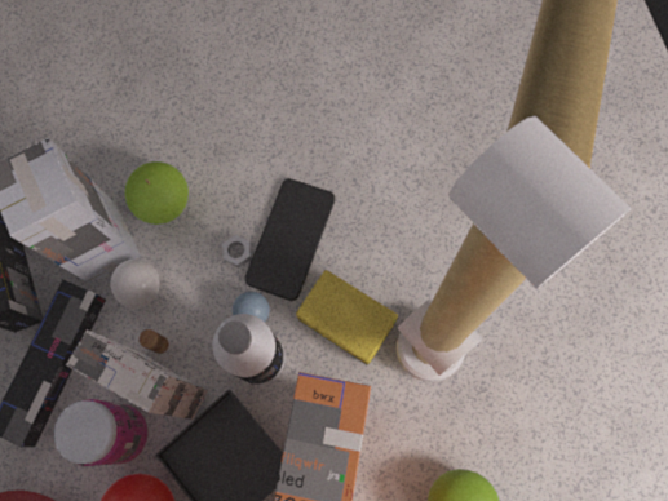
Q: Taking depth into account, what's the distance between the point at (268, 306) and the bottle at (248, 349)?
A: 14.2 centimetres
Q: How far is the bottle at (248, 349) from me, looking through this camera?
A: 71.0 centimetres
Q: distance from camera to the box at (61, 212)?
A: 69.3 centimetres
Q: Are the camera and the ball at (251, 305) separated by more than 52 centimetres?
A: yes
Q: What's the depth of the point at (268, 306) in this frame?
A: 85.0 centimetres
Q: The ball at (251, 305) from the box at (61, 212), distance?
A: 23.9 centimetres
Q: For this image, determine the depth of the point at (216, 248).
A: 89.6 centimetres
